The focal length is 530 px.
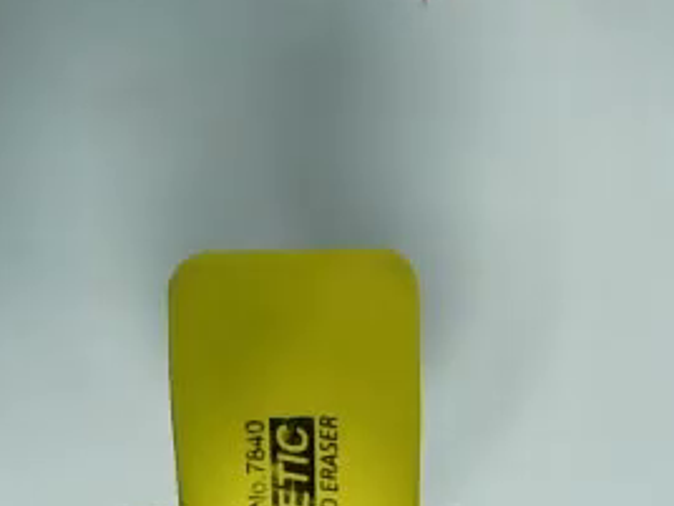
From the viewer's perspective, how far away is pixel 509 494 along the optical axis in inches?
7.20

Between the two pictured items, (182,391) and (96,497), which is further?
(96,497)

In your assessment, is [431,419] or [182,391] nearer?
[182,391]

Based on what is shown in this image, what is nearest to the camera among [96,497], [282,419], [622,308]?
[282,419]

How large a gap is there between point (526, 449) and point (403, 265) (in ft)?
0.418

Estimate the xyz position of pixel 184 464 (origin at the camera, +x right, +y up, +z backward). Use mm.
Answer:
(-28, -39, -89)

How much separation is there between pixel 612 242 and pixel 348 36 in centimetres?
13.6

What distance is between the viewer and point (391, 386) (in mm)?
95

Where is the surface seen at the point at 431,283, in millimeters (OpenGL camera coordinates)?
(35, -11, -192)

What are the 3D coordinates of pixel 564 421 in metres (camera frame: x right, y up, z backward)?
(0.090, -0.064, -0.188)

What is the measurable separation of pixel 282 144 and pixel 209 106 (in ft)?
0.108

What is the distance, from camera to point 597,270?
196 millimetres

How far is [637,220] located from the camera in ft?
0.657

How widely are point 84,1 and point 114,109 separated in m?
0.062

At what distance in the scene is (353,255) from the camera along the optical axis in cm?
10.0

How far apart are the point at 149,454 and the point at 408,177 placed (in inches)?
5.59

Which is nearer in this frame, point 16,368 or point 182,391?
point 182,391

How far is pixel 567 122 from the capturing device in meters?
0.204

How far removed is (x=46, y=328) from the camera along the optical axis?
182 mm

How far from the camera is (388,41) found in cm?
20.4

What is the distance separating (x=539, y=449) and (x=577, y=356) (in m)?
0.039

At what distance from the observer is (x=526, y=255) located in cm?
19.5

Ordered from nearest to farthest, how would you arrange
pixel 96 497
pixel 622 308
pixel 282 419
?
1. pixel 282 419
2. pixel 96 497
3. pixel 622 308
